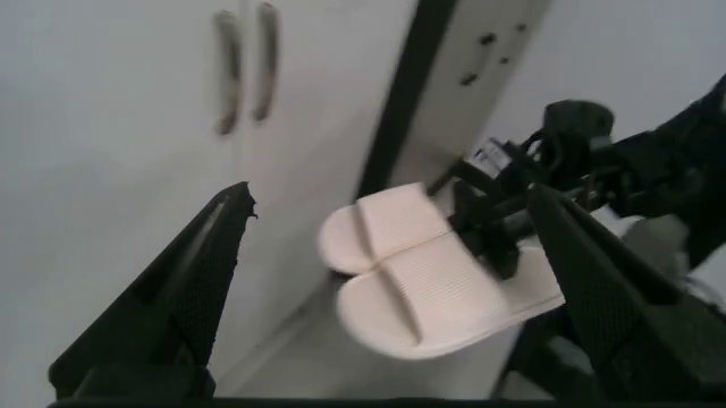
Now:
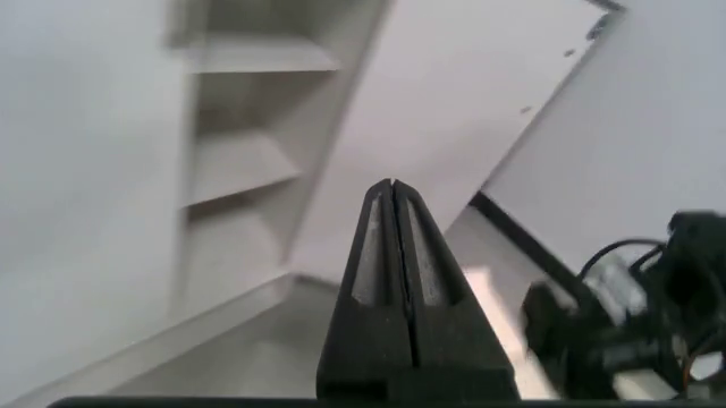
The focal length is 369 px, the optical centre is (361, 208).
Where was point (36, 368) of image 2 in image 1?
out of view
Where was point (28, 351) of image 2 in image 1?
out of view
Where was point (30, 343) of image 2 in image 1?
out of view
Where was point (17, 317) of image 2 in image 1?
out of view
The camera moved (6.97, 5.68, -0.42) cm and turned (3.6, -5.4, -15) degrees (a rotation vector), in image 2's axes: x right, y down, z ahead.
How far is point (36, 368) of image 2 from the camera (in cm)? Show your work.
Same point in image 1: out of view, so can't triangulate
Depth ≈ 36.2 cm
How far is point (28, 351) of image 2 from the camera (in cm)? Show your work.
Same point in image 1: out of view, so can't triangulate
Depth ≈ 34.2 cm
